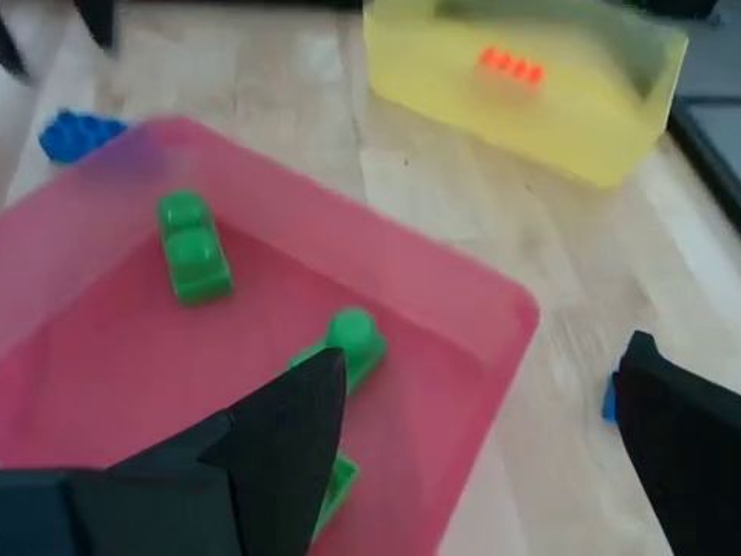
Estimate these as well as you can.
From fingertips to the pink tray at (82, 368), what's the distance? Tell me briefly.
approx 9.9in
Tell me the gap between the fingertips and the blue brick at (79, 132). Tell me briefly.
roughly 14.0in
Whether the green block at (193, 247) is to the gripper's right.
No
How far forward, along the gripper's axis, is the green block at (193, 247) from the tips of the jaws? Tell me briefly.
Around 6.7in to go.
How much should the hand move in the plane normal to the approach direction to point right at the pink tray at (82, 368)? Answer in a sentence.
To line the gripper up with the pink tray at (82, 368) in its own frame, it should move 7.7in to the left and 3.2in down.
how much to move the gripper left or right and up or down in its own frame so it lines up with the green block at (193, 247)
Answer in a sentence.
It's 5.6in to the left and 1.0in down.
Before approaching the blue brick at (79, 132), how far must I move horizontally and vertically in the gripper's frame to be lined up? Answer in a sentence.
Move the gripper 9.8in to the left and 1.3in up.
